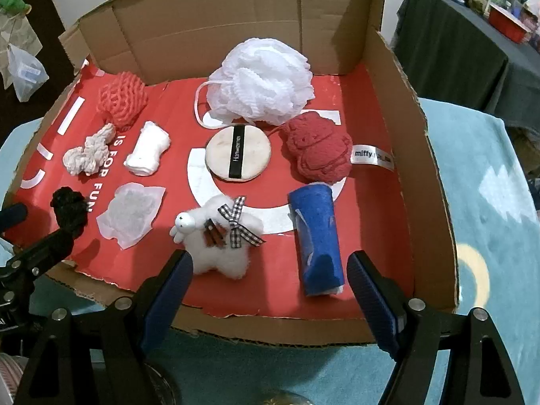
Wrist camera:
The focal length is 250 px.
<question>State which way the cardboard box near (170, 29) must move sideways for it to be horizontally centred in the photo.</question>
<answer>Right.</answer>
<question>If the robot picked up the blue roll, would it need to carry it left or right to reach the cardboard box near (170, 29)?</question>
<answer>Left.</answer>
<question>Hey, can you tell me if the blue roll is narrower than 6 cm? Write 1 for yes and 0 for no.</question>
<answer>1</answer>
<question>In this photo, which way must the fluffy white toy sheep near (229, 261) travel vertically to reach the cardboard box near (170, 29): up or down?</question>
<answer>Up.</answer>
